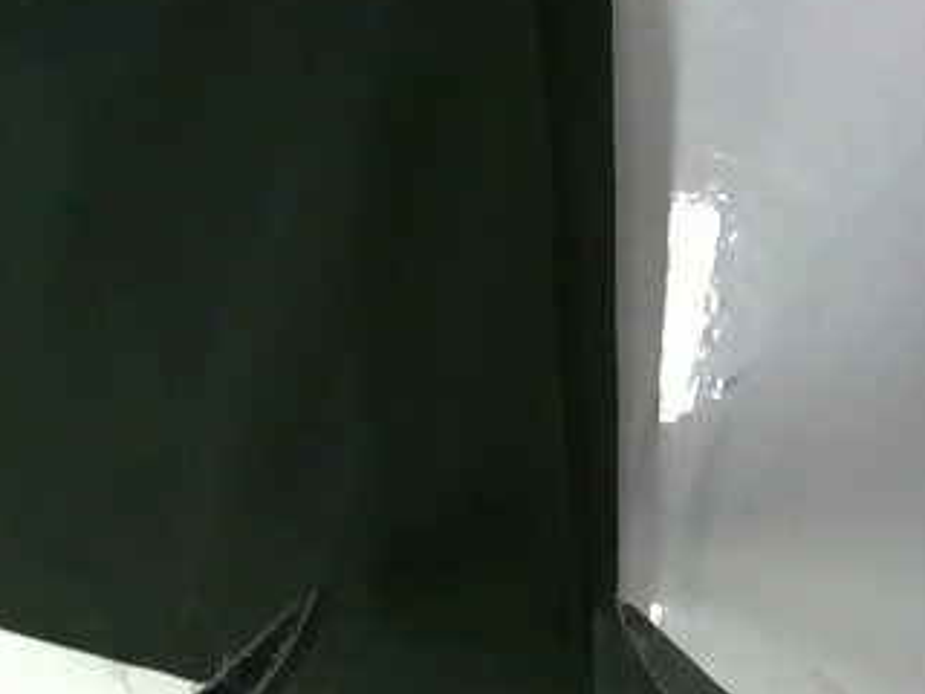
The black cloth near (131, 134): still ahead of the fingertips after they advance 100 mm in the direction they face? Answer: No
How far do I need to slide sideways to line up with the black cloth near (131, 134)? Answer: 52 mm to the left to line up with the black cloth near (131, 134).
